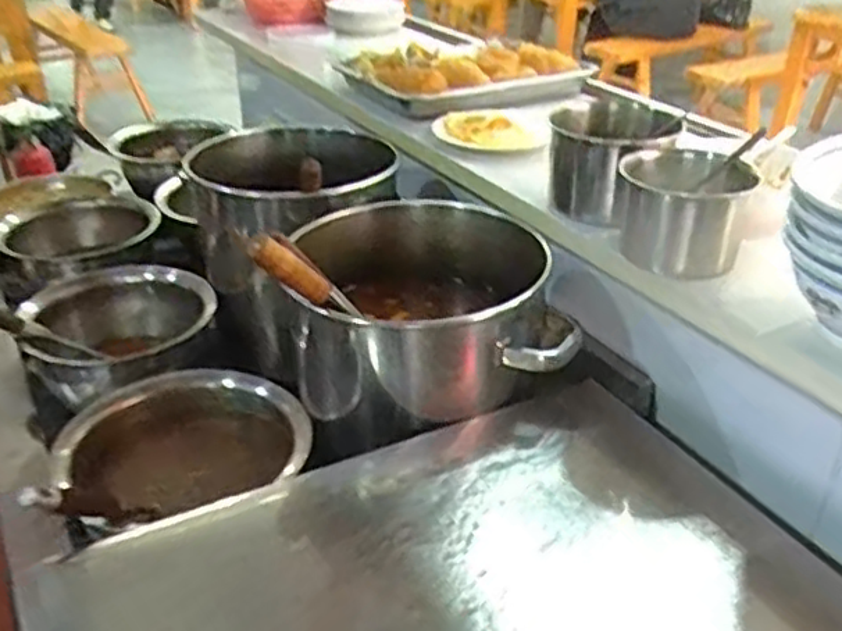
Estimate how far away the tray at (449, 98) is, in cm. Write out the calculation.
Endpoints: (333, 67), (595, 72)
Actual size ≈ 43.6 cm
Size in the image = √((595 − 333)² + (72 − 67)²) = 262 px
Focal length ≈ 830 px
Distance = focal length × actual size ÷ size in the image = 830 × 43.6 ÷ 262 = 138.1 cm
